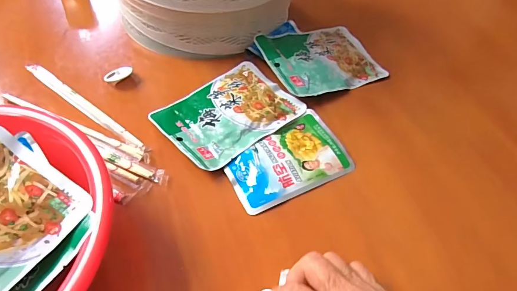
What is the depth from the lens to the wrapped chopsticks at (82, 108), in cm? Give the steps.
Edges: (29, 65), (142, 149)
Real span parallel to the image plane ~ 16.5 cm
Span in pixels = sqrt((142 - 29)**2 + (149 - 65)**2) = 141 px
Focal length ~ 340 px
Distance = focal length * real span / span in pixels = 340 * 16.5 / 141 = 39.8 cm
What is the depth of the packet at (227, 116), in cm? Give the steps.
Edges: (148, 118), (306, 107)
Real span parallel to the image plane ~ 18.2 cm
Span in pixels = sqrt((306 - 148)**2 + (118 - 107)**2) = 158 px
Distance = focal length * real span / span in pixels = 340 * 18.2 / 158 = 39.2 cm
